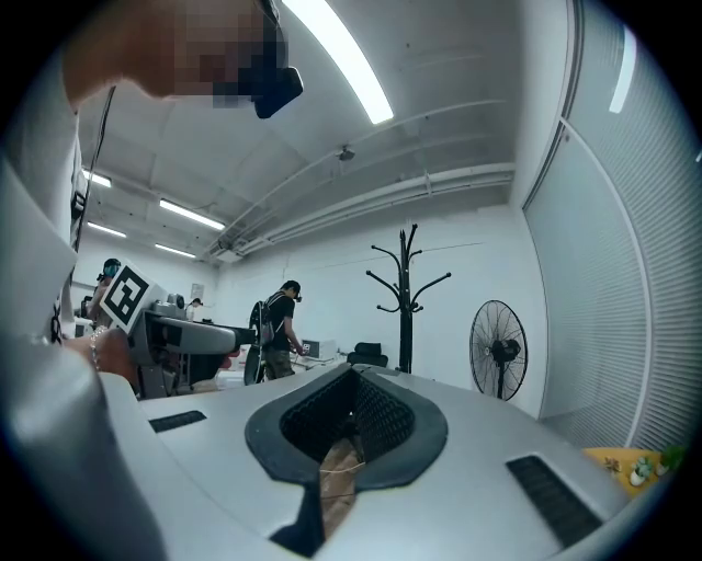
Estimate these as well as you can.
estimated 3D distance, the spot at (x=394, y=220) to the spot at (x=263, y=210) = 276 cm
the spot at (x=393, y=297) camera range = 204 cm
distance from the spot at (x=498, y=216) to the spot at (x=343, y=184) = 228 cm
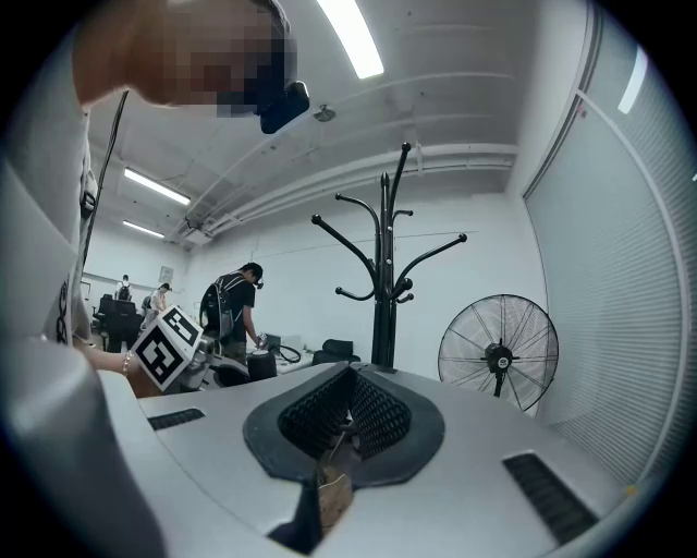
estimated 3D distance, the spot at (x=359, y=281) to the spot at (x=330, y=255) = 53 cm
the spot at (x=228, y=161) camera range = 209 cm
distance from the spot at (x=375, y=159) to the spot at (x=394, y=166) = 21 cm
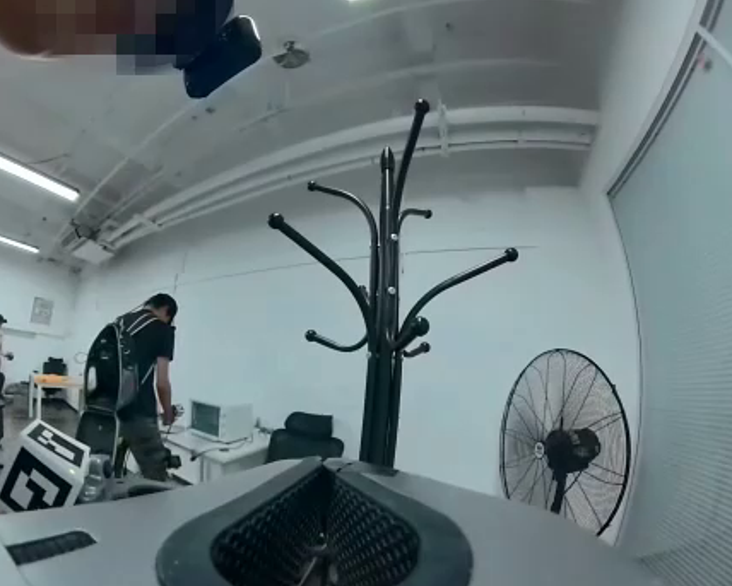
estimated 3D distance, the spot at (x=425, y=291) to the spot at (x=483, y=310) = 39 cm
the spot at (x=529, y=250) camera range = 163 cm
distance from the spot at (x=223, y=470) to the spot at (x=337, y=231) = 187 cm
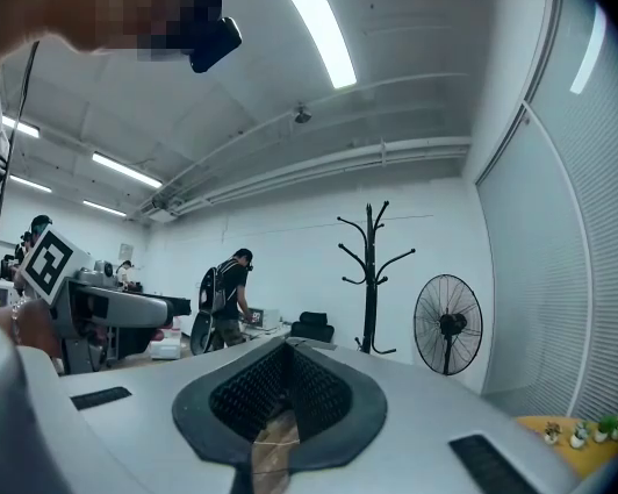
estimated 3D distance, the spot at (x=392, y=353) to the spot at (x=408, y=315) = 46 cm
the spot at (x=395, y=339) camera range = 172 cm
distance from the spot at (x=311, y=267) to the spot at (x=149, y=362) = 280 cm
